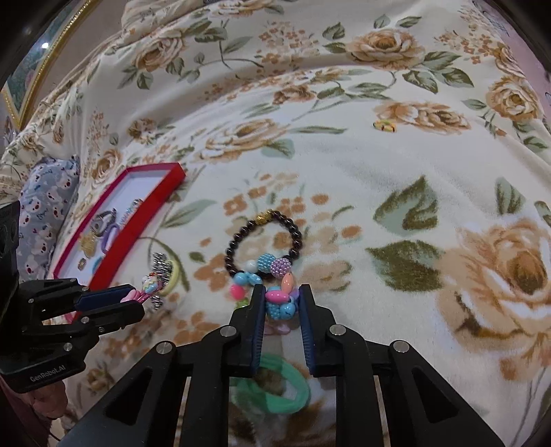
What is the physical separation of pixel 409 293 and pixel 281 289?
0.255ft

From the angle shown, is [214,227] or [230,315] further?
[214,227]

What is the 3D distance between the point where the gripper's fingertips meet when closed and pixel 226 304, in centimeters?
4.4

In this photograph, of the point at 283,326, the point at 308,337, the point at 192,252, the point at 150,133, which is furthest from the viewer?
the point at 150,133

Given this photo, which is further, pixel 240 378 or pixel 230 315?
pixel 230 315

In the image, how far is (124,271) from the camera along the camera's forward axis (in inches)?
8.07

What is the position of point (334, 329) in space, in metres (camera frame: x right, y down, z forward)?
(0.022, 0.038, 0.077)

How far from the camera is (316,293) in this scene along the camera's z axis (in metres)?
0.128

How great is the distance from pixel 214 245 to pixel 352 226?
4.73 inches

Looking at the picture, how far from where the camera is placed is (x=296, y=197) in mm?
187

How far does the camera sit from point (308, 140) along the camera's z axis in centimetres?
23.1

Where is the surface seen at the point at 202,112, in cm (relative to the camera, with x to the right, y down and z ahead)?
(-18.9, -30.2, 42.9)

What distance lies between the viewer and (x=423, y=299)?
0.100m

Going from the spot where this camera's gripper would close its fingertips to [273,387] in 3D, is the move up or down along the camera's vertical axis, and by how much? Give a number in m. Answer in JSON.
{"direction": "down", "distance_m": 0.044}

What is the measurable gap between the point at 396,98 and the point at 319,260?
327 mm

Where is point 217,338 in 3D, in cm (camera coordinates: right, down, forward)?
(-2.4, 4.0, 7.3)

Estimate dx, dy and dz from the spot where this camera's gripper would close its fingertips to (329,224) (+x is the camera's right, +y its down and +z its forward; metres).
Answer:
(0.037, -0.046, 0.031)

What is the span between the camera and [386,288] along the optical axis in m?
0.114

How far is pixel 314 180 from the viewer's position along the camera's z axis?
0.629 ft

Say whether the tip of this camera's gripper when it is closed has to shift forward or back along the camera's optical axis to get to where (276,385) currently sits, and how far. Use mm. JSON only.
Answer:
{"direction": "back", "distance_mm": 37}

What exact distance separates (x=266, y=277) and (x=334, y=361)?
0.290ft

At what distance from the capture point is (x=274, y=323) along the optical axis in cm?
12.2

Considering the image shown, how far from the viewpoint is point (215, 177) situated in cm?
25.0

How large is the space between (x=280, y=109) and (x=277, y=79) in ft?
0.523

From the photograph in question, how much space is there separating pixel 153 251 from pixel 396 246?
9.35 inches

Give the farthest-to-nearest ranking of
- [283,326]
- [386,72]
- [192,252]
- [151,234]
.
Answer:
[386,72] > [151,234] > [192,252] > [283,326]

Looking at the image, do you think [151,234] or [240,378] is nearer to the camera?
[240,378]
